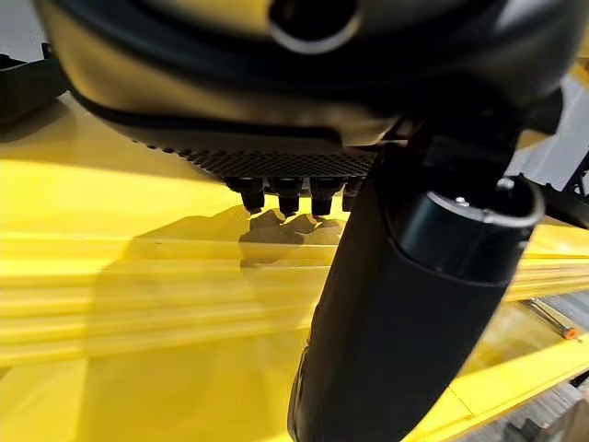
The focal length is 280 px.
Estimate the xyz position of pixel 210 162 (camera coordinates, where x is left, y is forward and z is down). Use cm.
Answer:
(2.8, 8.2, -2.1)

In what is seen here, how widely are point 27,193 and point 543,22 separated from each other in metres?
0.230

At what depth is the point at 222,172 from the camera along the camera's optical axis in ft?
0.303

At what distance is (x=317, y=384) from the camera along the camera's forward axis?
0.253 feet

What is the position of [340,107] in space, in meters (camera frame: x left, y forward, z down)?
(-0.007, 0.053, -0.024)

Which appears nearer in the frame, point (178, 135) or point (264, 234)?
point (178, 135)

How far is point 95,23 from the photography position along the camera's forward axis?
0.040 m

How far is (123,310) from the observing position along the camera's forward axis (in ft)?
0.400

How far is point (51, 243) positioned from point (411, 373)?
0.139 m

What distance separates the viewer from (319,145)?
63 millimetres

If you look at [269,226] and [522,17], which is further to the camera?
[269,226]

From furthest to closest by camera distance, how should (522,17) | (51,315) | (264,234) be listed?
(264,234), (51,315), (522,17)

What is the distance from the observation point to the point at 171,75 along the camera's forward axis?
0.049m

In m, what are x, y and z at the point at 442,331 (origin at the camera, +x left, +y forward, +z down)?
(-0.029, 0.059, 0.020)

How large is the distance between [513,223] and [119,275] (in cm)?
13.3

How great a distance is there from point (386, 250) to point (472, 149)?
24mm

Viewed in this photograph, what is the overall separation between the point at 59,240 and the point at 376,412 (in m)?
0.134

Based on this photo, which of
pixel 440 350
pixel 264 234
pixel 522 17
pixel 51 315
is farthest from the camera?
pixel 264 234

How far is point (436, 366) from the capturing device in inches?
2.46

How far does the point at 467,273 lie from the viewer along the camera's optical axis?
5.2 cm

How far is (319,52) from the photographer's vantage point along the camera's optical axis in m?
0.045
